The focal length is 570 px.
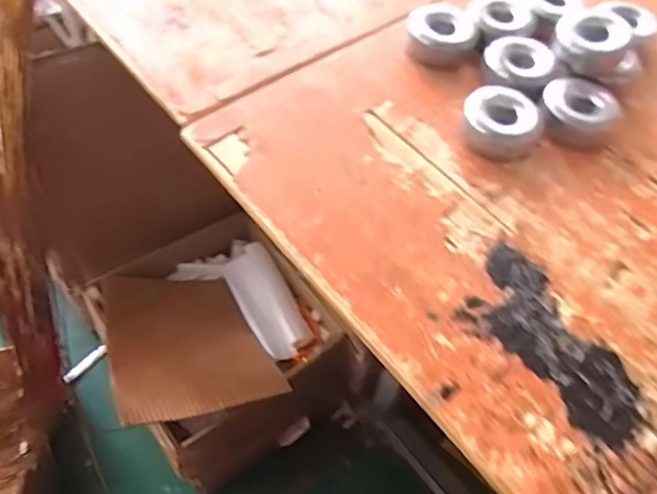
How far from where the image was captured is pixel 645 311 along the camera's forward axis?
0.476 meters

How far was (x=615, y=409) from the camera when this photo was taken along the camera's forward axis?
42.9 centimetres

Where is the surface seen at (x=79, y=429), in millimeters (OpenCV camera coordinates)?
(-395, 290, 913)

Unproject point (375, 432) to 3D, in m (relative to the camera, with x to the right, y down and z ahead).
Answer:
(0.094, 0.373, 1.158)

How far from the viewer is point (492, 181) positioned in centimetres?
54.2

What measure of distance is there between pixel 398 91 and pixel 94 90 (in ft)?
1.380

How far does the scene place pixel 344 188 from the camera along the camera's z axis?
1.738 ft

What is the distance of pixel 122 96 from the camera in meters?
0.802

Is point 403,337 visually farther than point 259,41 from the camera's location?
No

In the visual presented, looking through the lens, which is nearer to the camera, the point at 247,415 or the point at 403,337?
the point at 403,337

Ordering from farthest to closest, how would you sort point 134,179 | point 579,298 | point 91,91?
point 134,179, point 91,91, point 579,298

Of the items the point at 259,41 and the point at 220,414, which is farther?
the point at 220,414

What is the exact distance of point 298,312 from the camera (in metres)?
0.957

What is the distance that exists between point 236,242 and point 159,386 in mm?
327

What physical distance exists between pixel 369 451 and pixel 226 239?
50.9cm

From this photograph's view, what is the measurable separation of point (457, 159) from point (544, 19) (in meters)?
0.215

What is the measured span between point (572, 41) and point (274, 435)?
2.530ft

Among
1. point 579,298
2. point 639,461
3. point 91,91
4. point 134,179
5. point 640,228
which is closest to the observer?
point 639,461

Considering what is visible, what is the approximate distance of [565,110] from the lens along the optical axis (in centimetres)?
56.8

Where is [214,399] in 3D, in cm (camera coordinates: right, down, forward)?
(-16.0, 21.3, 80.7)

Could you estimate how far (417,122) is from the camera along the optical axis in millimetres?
584

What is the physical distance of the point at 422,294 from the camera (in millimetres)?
473

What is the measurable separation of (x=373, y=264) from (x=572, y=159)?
236 millimetres
